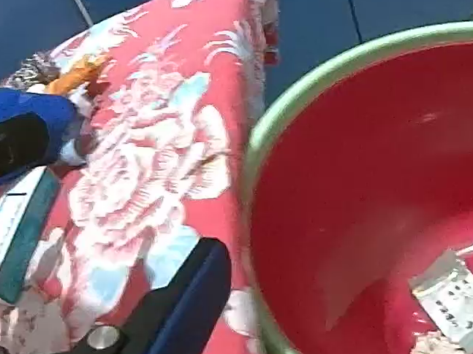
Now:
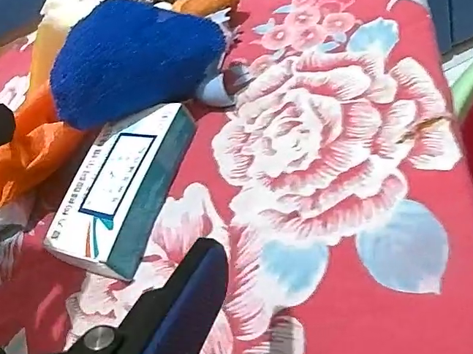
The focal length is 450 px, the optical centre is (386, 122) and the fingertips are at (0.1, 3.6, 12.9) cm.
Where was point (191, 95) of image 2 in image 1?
[57, 158]
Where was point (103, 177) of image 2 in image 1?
out of view
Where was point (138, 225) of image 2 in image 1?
[15, 262]
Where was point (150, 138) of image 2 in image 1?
[24, 195]
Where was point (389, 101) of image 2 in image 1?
[186, 145]
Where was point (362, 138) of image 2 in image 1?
[161, 178]
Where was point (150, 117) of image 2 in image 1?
[25, 179]
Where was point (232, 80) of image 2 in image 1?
[86, 143]
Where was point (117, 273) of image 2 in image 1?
[3, 300]
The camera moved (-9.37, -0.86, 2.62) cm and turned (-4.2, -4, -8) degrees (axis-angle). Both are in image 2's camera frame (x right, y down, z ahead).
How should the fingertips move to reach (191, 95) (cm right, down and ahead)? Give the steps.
Same point in image 1: (57, 158)
Lens distortion: too large to triangulate
Estimated depth ~ 21.9 cm
Right of the camera ~ -10.1 cm
Down from the camera ~ -1.4 cm
From the fingertips = (right, down, depth) - fingertips = (-10.1, -1.4, 21.9) - (0.1, 3.6, 12.9) = (-10.2, -5.0, 9.0) cm
Would closing now pinch that exact spot? no
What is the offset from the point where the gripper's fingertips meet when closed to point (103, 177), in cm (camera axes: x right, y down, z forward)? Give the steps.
Same point in image 1: out of view, so can't triangulate
Estimated depth ~ 18.1 cm
Right of the camera ~ -13.3 cm
Down from the camera ~ 2.6 cm
From the fingertips = (right, down, depth) - fingertips = (-13.3, 2.6, 18.1) - (0.1, 3.6, 12.9) = (-13.4, -1.0, 5.2) cm
Would closing now pinch that exact spot? no
